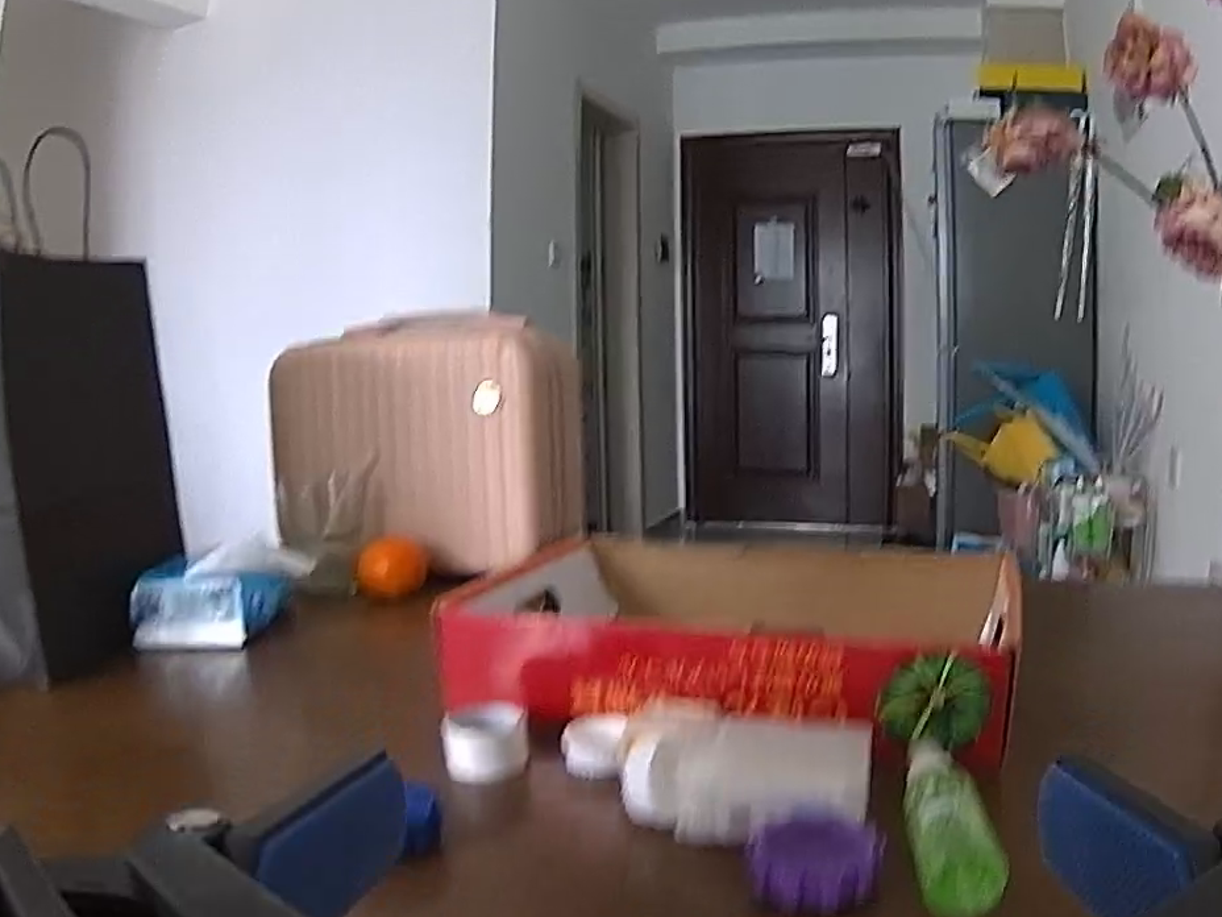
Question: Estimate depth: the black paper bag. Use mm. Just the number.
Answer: 587

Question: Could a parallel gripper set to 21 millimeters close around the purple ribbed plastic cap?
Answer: Nope

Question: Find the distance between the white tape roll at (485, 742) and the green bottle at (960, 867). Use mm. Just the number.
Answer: 251

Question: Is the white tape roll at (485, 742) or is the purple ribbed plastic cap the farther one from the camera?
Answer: white tape roll

